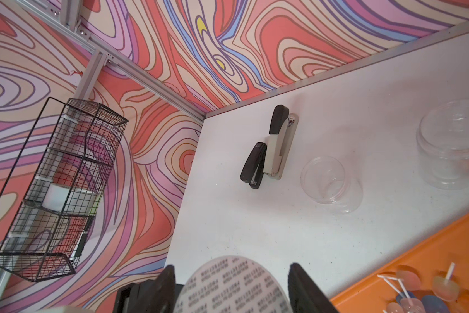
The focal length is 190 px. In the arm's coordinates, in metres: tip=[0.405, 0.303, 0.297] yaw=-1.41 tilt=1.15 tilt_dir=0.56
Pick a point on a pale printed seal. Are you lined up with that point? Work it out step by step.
Pale printed seal: at (230, 296)
Going straight down, the gripper lands at: (234, 274)
Offset right in the image ≈ 0.009 m (as if seen from straight overhead; perspective puts the point's pixel left of the landing spot)
Offset up in the image ≈ -0.009 m
Image right, in the arm's axes = (cos(yaw), sin(yaw)) = (cos(-1.41), sin(-1.41)) = (0.160, -0.987)
Image up, in the arm's axes = (-sin(yaw), cos(yaw)) = (0.987, 0.160)
Move = offset right * image right + offset up * image up = 0.009 * (0.160, -0.987) + (-0.009) * (0.987, 0.160) = (-0.007, -0.010) m
Goal = tip + move = (0.405, 0.303) + (-0.007, -0.010) = (0.398, 0.293) m
Length of the move = sqrt((-0.007)^2 + (-0.010)^2) = 0.012 m
Lined up (within 0.02 m)? 0.012 < 0.02, so yes
